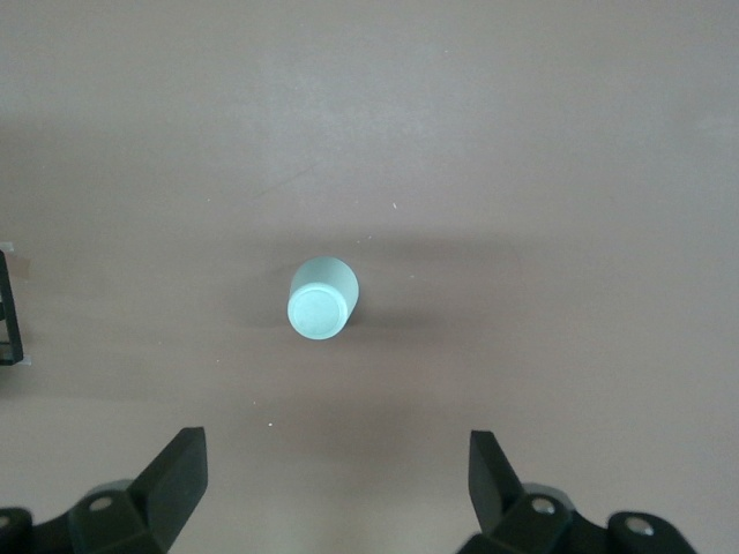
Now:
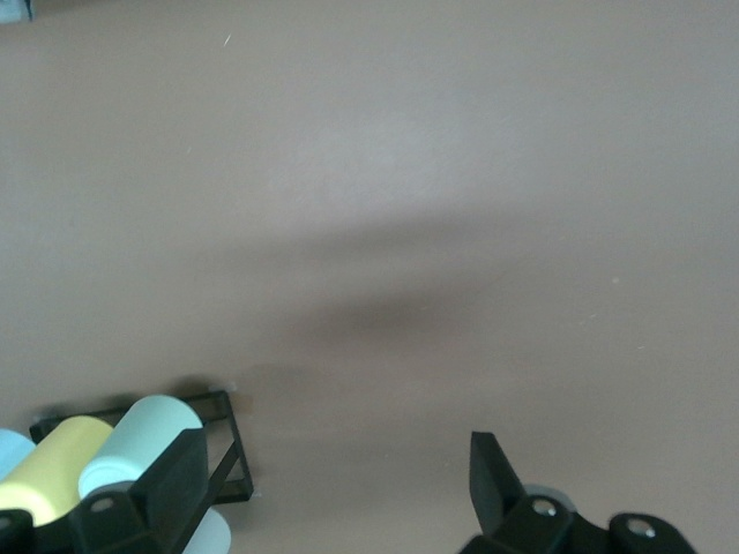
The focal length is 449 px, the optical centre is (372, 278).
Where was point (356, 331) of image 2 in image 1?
[140, 213]
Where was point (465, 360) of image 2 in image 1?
[244, 262]
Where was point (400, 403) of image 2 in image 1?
[176, 293]
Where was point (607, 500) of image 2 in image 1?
[365, 422]
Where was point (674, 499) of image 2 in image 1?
[426, 430]
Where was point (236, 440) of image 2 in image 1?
[5, 301]
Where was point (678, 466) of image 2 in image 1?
[432, 400]
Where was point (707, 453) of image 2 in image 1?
[459, 391]
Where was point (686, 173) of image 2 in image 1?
[471, 118]
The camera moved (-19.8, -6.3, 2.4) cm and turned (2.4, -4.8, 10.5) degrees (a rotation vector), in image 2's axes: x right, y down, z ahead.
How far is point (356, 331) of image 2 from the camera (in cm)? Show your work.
Match in image 1: (140, 213)
Lens distortion: small
With the camera's turn undone = (140, 213) rotated by (-2.4, 4.8, -10.5) degrees = (180, 272)
Shift in x = 180 - 356 = -176 px
Pixels from centre = 180 - 372 = -192 px
Depth = (focal length × move right - pixels from centre × move ahead) / shift = (449 × (-19.8) - (-192) × 2.4) / (-176) = (-8890.2 - (-460.8)) / (-176) = -8429.4 / (-176) = 47.9 cm
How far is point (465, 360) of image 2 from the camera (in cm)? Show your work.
Match in image 1: (244, 262)
Lens distortion: small
With the camera's turn undone = (244, 262) rotated by (-2.4, 4.8, -10.5) degrees = (285, 301)
Shift in x = 285 - 465 = -180 px
Pixels from centre = 285 - 372 = -87 px
Depth = (focal length × move right - pixels from centre × move ahead) / shift = (449 × (-19.8) - (-87) × 2.4) / (-180) = (-8890.2 - (-208.8)) / (-180) = -8681.4 / (-180) = 48.2 cm
